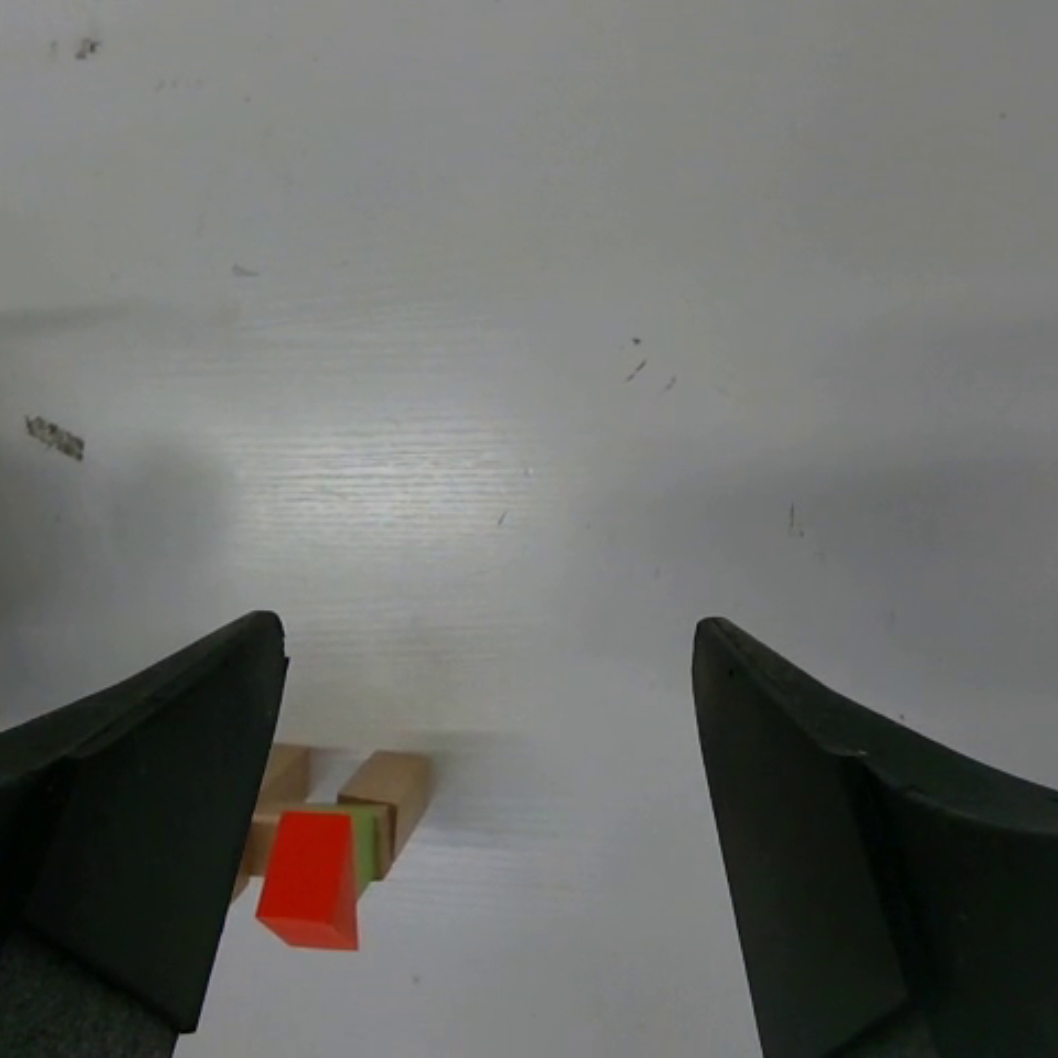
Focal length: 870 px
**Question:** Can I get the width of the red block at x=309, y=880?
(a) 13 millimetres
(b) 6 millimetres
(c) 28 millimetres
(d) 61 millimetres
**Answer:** (c) 28 millimetres

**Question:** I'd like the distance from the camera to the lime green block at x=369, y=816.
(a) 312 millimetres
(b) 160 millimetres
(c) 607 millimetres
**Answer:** (a) 312 millimetres

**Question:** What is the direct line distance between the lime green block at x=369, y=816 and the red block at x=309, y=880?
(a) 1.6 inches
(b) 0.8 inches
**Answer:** (a) 1.6 inches

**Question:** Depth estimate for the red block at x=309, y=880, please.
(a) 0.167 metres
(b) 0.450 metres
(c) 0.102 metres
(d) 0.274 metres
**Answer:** (d) 0.274 metres

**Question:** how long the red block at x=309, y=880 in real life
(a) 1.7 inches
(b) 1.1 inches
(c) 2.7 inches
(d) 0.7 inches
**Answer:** (a) 1.7 inches

